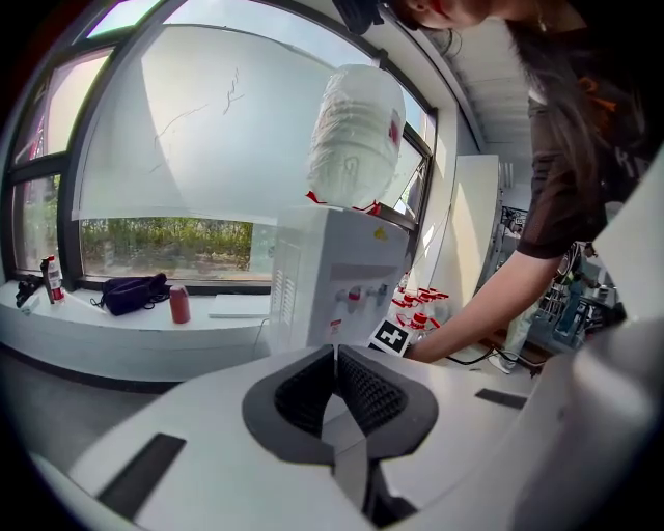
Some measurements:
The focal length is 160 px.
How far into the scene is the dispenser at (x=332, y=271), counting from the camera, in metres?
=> 0.293 m
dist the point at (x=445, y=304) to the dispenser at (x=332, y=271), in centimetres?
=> 140.8 cm
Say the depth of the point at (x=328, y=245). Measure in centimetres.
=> 27.1 cm
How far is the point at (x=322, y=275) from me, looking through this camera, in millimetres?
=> 284 mm
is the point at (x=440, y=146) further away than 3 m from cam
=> no
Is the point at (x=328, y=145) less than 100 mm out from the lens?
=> no
